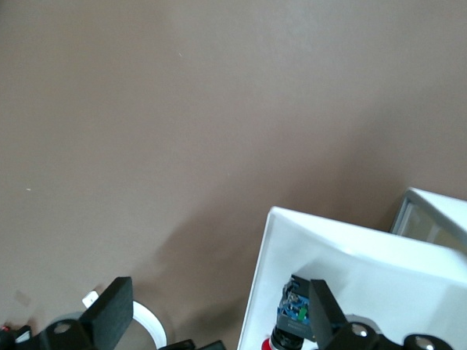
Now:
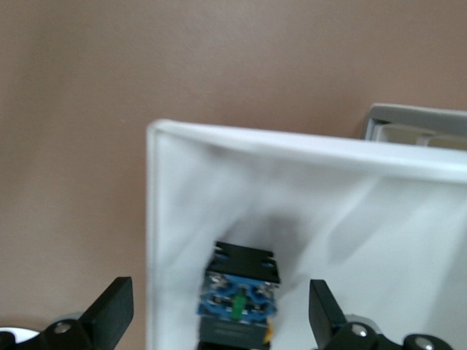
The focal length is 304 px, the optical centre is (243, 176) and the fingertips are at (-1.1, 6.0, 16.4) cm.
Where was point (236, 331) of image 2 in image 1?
[299, 327]
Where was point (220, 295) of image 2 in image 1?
[293, 305]
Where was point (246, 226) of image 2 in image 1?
[310, 269]
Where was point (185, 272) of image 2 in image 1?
[275, 289]
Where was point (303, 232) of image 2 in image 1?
[347, 279]
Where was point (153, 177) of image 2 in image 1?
[269, 238]
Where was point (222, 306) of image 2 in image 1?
[293, 312]
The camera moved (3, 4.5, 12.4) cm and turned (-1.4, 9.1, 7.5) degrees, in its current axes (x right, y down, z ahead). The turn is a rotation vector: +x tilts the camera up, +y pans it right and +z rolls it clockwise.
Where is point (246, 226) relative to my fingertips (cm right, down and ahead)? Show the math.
Match in image 1: (310, 269)
Lens distortion: small
Corrected for the turn = (310, 269) rotated by (1.4, -9.1, -7.5) degrees = (271, 253)
Disparity in y = 253 - 226 = 27 px
Pixels from centre = 253 - 176 = 77 px
Depth = (focal length * move down - pixels from centre * move ahead) / disparity = (304 * 4.5 - 77 * 12.4) / 27 = (1368 - 954.8) / 27 = 413.2 / 27 = 15.3 cm
Right of the camera = (x - centre x) * depth / focal length = (246 - 243) * 15.3 / 304 = 0.2 cm
Down from the camera = (y - centre y) * depth / focal length = (226 - 176) * 15.3 / 304 = 2.5 cm
Offset = (right, down, depth) - fingertips = (0.2, 2.5, 15.3) - (-1.1, 6.0, 16.4) = (1.3, -3.5, -1.1) cm
Would closing now pinch that exact spot? no
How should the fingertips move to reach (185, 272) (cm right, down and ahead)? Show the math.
Match in image 1: (275, 289)
Lens distortion: small
Corrected for the turn = (275, 289) rotated by (1.4, -9.1, -7.5) degrees = (240, 278)
Disparity in x = 240 - 185 = 55 px
Pixels from centre = 240 - 243 = -3 px
Depth = (focal length * move right - pixels from centre * move ahead) / disparity = (304 * 3 - (-3) * 12.4) / 55 = (912 - (-37.2)) / 55 = 949.2 / 55 = 17.3 cm
Right of the camera = (x - centre x) * depth / focal length = (185 - 243) * 17.3 / 304 = -3.3 cm
Down from the camera = (y - centre y) * depth / focal length = (272 - 176) * 17.3 / 304 = 5.5 cm
Offset = (right, down, depth) - fingertips = (-3.3, 5.5, 17.3) - (-1.1, 6.0, 16.4) = (-2.2, -0.5, 0.9) cm
Would closing now pinch that exact spot? maybe
